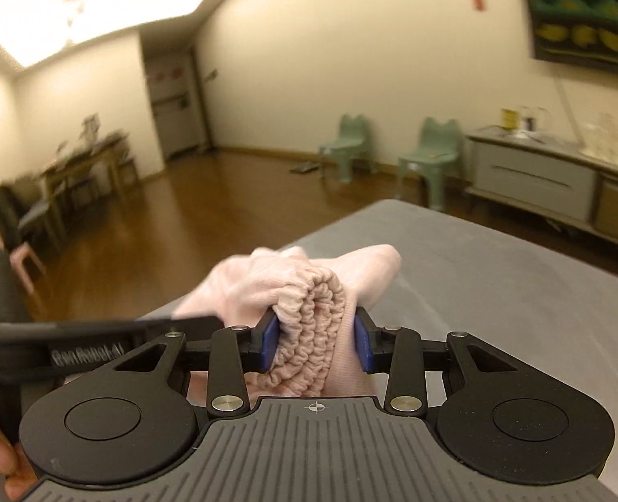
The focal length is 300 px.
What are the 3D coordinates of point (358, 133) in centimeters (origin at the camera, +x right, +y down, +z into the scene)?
(35.9, -87.5, 210.5)

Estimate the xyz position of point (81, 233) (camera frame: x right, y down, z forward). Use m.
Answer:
(-2.373, -0.182, 2.490)

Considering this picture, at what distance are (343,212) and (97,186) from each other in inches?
134.03

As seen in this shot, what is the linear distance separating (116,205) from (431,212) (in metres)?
3.645

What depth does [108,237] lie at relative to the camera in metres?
2.208

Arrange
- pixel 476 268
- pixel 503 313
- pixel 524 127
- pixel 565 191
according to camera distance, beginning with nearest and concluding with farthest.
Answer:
pixel 503 313
pixel 476 268
pixel 565 191
pixel 524 127

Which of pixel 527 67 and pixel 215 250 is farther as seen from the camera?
pixel 215 250

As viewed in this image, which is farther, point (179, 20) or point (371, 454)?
point (179, 20)

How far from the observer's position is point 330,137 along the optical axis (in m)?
2.439

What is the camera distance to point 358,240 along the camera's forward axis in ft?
1.616

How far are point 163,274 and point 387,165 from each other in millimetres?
1651

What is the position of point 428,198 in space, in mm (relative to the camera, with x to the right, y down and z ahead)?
(679, -300, 1608)

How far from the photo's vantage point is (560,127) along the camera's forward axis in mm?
973

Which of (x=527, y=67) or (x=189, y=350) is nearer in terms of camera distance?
(x=189, y=350)

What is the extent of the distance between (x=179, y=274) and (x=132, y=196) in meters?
2.494

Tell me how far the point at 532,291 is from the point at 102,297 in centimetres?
183.5

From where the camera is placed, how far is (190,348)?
8.3 cm

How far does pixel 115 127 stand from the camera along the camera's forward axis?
3273mm

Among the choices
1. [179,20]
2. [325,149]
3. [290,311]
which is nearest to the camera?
[290,311]

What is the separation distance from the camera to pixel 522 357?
0.232m

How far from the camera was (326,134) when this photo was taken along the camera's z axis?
247.1cm

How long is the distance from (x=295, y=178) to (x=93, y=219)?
93.51 inches

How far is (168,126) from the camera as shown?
4.383 meters
